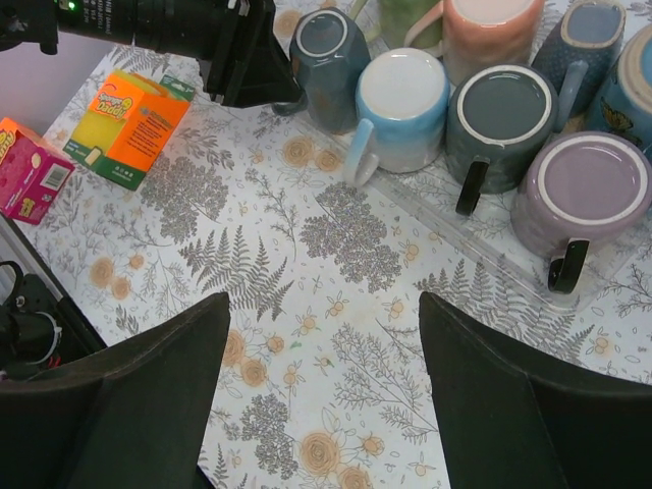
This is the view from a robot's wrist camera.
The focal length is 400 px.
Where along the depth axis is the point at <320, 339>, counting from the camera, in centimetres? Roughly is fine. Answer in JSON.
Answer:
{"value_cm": 42}
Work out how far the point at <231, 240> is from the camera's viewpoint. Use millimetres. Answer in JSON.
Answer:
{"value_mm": 473}
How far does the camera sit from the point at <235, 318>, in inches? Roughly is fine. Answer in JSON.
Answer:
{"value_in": 18}
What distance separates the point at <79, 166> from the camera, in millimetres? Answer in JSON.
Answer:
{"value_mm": 573}
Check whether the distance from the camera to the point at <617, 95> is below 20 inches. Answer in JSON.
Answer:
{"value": true}
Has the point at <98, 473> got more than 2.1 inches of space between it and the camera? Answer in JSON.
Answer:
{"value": true}
